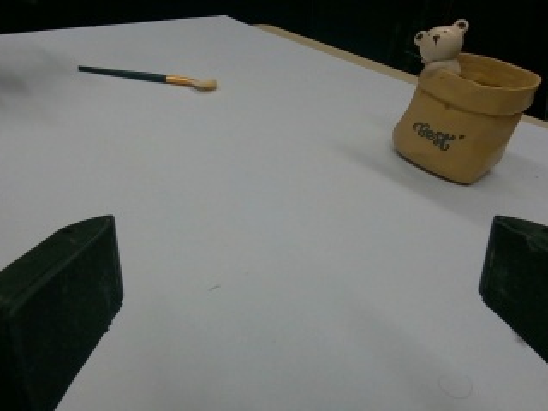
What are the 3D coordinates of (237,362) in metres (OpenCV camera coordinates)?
(-0.016, 0.068, 0.161)

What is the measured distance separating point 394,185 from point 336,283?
11.3cm

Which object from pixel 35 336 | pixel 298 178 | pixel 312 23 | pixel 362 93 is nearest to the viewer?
pixel 35 336

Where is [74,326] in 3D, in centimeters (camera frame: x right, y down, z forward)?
(-3.7, 2.3, 6.9)

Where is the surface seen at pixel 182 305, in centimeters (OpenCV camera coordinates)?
(-4.5, 4.9, 18.2)

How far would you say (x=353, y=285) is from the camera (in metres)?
0.201

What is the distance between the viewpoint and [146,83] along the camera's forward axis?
0.403 metres

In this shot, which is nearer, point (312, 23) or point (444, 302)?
point (444, 302)

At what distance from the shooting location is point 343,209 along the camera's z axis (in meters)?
0.253

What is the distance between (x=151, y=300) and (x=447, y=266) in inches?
6.52

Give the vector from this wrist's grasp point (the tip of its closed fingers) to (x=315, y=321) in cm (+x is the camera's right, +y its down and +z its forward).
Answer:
(1.3, 5.0, 6.8)

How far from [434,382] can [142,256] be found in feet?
0.513

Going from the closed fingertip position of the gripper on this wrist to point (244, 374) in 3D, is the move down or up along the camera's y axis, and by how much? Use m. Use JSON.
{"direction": "down", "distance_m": 0.065}

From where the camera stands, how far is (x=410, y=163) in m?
0.309

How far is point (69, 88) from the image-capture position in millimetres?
379

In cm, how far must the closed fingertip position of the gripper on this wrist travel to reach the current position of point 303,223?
12.6

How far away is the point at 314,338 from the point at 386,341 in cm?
3.4

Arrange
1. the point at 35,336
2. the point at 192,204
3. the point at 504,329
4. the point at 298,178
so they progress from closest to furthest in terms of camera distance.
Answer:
1. the point at 35,336
2. the point at 504,329
3. the point at 192,204
4. the point at 298,178

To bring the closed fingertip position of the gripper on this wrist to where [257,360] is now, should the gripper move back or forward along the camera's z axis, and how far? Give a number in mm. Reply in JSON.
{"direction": "forward", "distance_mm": 50}

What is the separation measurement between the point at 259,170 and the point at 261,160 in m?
0.015

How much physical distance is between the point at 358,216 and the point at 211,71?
0.965ft

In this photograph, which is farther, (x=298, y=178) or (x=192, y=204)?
(x=298, y=178)

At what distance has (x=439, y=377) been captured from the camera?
16.3 centimetres

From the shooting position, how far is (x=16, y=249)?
0.202 meters

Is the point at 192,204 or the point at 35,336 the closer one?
the point at 35,336

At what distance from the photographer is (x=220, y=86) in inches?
16.18

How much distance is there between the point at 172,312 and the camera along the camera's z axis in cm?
17.8
